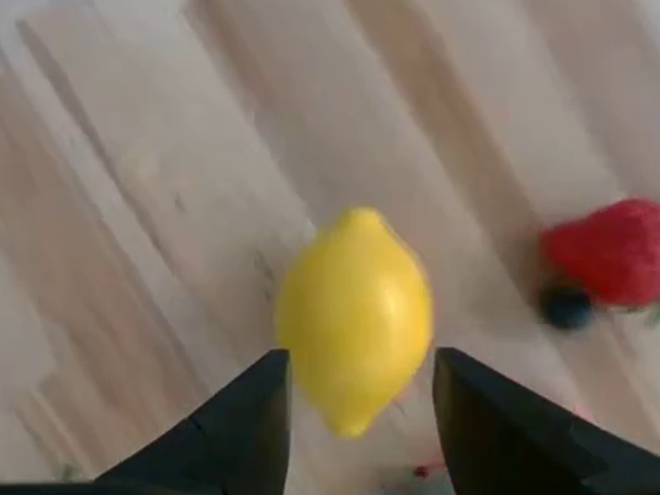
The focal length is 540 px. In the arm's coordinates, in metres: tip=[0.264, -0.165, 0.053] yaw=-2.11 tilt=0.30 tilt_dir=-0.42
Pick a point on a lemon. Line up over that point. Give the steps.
Lemon: pixel (356, 318)
Going straight down, the gripper lands at: (364, 350)
Offset right in the picture ≈ -0.002 m
Offset up in the picture ≈ 0.008 m
Picture right, in the arm's axes = (cos(yaw), sin(yaw)) = (cos(-2.11), sin(-2.11)) = (-0.513, -0.858)
Picture up, in the arm's axes = (-sin(yaw), cos(yaw)) = (0.858, -0.513)
Move = offset right * picture right + offset up * picture up = -0.002 * (-0.513, -0.858) + 0.008 * (0.858, -0.513) = (0.008, -0.002) m
Goal = tip + move = (0.264, -0.165) + (0.008, -0.002) = (0.272, -0.167) m
Distance to move = sqrt(0.008^2 + (-0.002)^2) = 0.008 m
Lined up before the move (within 0.02 m)? 0.008 < 0.02, so yes
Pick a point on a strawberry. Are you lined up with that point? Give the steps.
Strawberry: pixel (624, 254)
Going straight down, the gripper lands at: (364, 350)
Offset right in the picture ≈ 0.071 m
Offset up in the picture ≈ 0.024 m
Picture right, in the arm's axes = (cos(yaw), sin(yaw)) = (cos(-2.11), sin(-2.11)) = (-0.513, -0.858)
Picture up, in the arm's axes = (-sin(yaw), cos(yaw)) = (0.858, -0.513)
Move = offset right * picture right + offset up * picture up = 0.071 * (-0.513, -0.858) + 0.024 * (0.858, -0.513) = (-0.016, -0.073) m
Goal = tip + move = (0.264, -0.165) + (-0.016, -0.073) = (0.248, -0.238) m
Distance to move = sqrt((-0.016)^2 + (-0.073)^2) = 0.075 m
Lined up (within 0.02 m)? 0.075 >= 0.02, so no
